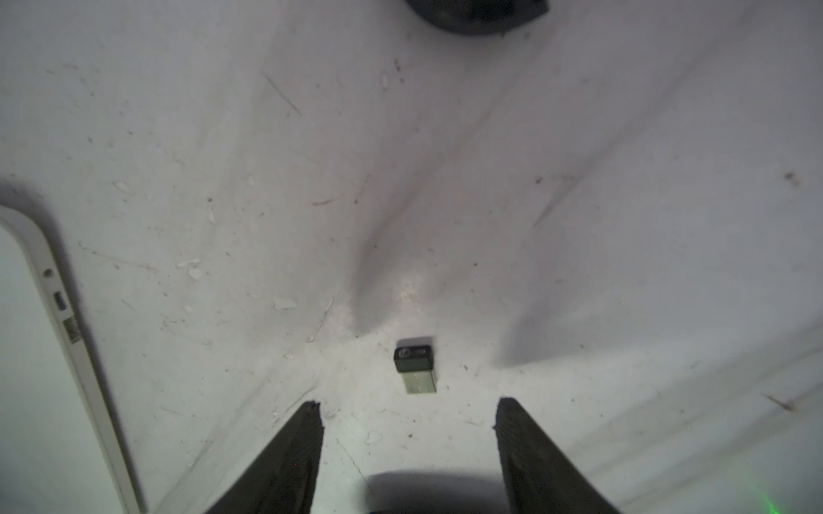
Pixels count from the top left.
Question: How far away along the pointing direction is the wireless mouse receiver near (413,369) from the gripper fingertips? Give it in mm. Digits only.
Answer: 16

